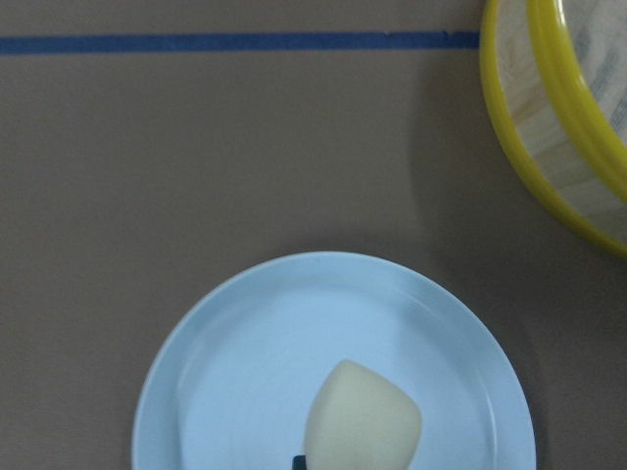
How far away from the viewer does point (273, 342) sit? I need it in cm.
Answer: 23.2
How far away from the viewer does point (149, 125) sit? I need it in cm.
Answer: 24.3
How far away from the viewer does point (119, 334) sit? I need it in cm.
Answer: 23.7
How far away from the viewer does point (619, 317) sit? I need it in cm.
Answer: 23.5
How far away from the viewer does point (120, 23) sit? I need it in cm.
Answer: 24.6
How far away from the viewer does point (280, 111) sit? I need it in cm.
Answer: 24.3
